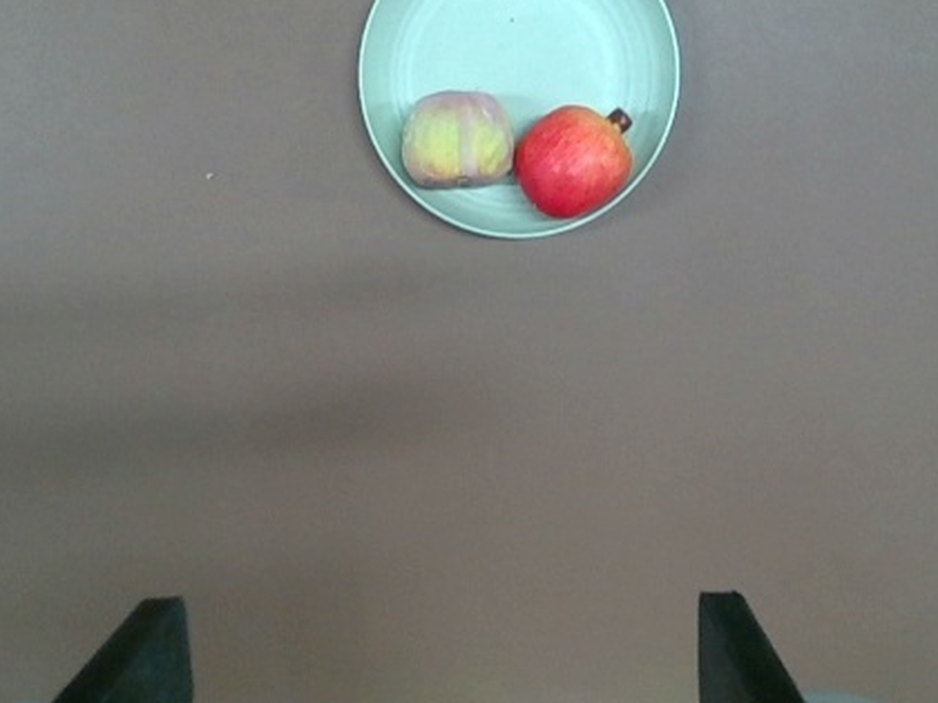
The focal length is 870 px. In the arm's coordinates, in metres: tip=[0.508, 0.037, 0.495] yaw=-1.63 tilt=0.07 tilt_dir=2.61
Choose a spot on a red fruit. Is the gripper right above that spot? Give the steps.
Red fruit: at (572, 157)
Spot straight below the gripper: (501, 257)
Error right in the image ≈ 0.049 m
Error up in the image ≈ 0.075 m
Image right, in the arm's axes = (cos(yaw), sin(yaw)) = (cos(-1.63), sin(-1.63)) = (-0.059, -0.998)
Image up, in the arm's axes = (-sin(yaw), cos(yaw)) = (0.998, -0.059)
Move = error right · image right + error up · image up = 0.049 · (-0.059, -0.998) + 0.075 · (0.998, -0.059) = (0.072, -0.053) m
Goal = tip + move = (0.508, 0.037) + (0.072, -0.053) = (0.580, -0.016) m
Distance to move = √(0.072² + (-0.053)²) = 0.089 m
Lined up (within 0.02 m)? 0.089 ≥ 0.02, so no
